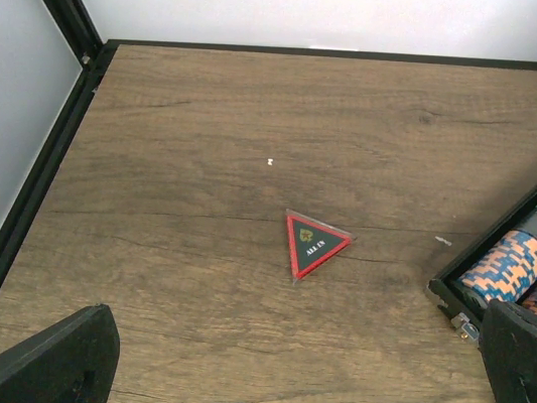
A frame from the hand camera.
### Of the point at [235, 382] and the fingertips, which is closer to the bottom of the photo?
the point at [235, 382]

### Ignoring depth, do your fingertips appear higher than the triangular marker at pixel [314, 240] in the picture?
no

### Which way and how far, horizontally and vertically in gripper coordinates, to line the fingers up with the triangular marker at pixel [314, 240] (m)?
0.015 metres to the right, 0.123 metres down

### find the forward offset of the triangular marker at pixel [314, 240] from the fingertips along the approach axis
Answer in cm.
22.8 centimetres

